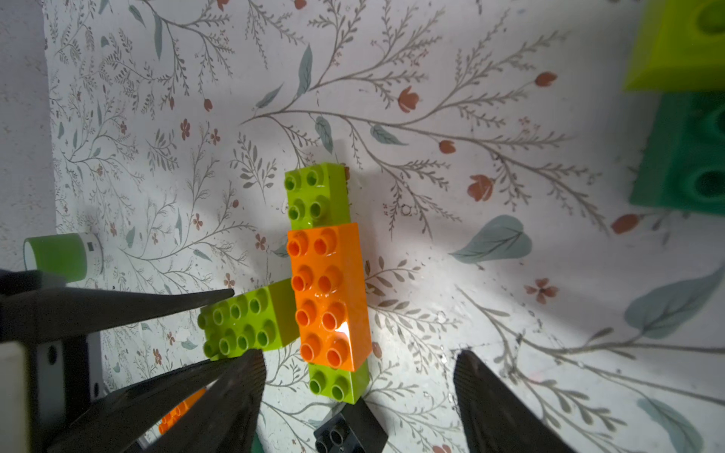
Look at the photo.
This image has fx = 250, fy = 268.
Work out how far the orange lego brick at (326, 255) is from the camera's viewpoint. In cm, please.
11.7
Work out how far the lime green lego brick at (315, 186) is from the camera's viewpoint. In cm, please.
13.8
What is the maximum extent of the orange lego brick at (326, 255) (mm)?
62
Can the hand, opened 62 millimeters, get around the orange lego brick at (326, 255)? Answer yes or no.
Yes
